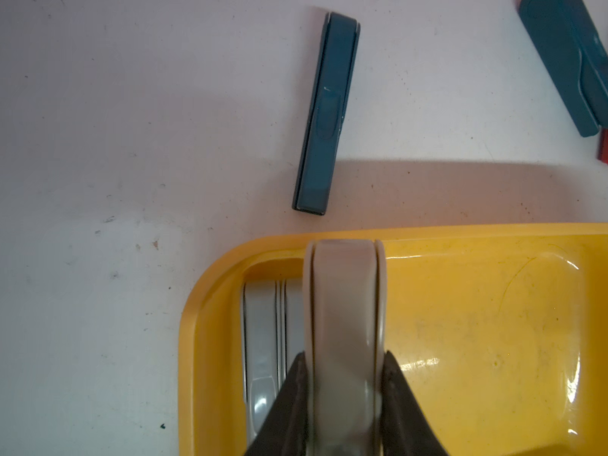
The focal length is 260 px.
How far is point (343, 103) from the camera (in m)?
0.182
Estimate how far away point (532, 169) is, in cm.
24.5
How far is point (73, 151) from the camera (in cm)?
18.1
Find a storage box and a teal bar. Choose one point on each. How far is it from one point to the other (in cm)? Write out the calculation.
Storage box: at (488, 315), depth ≈ 23.9 cm
Teal bar: at (325, 114), depth ≈ 17.9 cm
Gap in the image plane ≈ 21.4 cm
Depth gap = 23.9 - 17.9 = 6.0 cm
Distance = sqrt(gap in the image plane^2 + depth gap^2) = sqrt(21.4^2 + 6.0^2) = 22.2 cm
